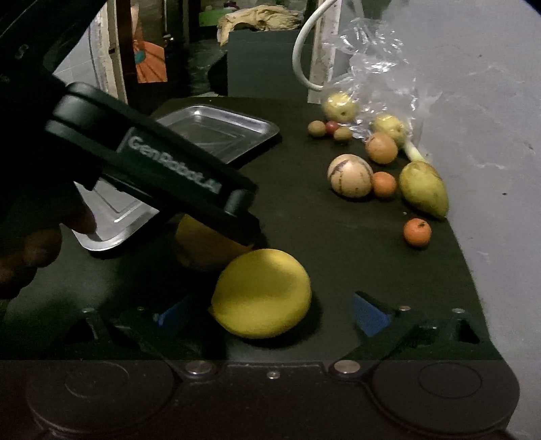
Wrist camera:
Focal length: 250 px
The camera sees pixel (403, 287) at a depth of 197 mm.
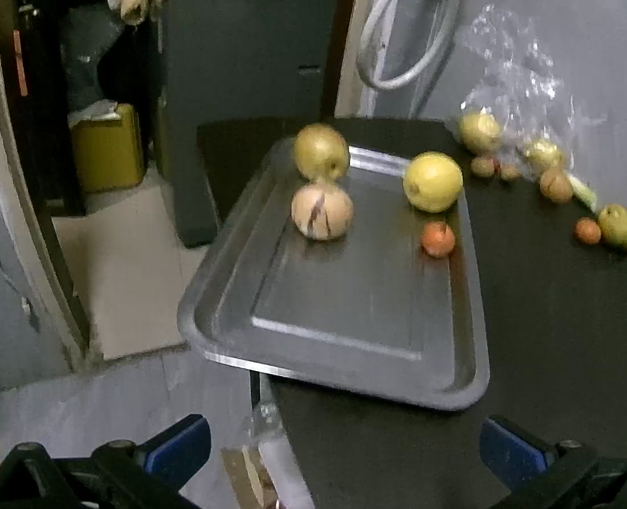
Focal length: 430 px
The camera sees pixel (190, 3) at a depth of 903 mm.
